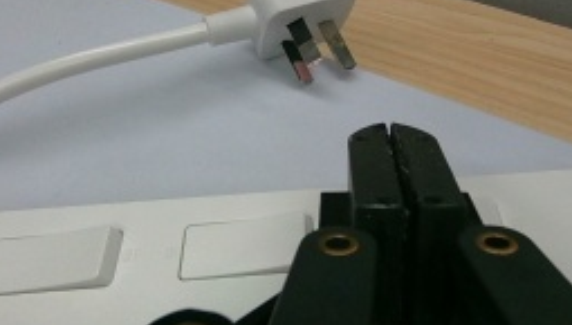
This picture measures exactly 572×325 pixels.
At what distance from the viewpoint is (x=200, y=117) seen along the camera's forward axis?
17.4 centimetres

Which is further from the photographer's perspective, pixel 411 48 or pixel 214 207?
pixel 411 48

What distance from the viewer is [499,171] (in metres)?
0.15

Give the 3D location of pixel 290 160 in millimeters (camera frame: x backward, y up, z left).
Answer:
(-158, 1, -2)

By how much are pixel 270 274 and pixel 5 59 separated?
6.36 inches

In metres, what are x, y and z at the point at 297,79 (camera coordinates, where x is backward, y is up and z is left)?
(-0.181, 0.031, -0.005)

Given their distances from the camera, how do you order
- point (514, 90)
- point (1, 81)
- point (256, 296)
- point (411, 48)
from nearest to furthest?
point (256, 296)
point (1, 81)
point (514, 90)
point (411, 48)

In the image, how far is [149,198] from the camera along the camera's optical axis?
155mm

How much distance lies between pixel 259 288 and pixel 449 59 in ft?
0.50

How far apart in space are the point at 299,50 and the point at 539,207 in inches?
3.67

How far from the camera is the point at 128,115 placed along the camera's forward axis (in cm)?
17.8

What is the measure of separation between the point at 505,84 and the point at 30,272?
0.18m

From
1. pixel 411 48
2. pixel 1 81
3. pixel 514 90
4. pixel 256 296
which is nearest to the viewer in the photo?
pixel 256 296

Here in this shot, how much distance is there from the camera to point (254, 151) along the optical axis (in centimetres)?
16.2

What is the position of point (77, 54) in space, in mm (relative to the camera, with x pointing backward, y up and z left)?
(-159, 34, 65)

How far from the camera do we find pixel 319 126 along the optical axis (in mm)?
166

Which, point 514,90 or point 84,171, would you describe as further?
point 514,90

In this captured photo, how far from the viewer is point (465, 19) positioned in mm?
231

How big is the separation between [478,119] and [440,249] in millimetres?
104

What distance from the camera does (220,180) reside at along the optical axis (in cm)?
15.6

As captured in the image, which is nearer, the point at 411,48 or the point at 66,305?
the point at 66,305

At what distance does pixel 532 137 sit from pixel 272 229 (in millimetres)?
99

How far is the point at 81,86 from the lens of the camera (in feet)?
0.63
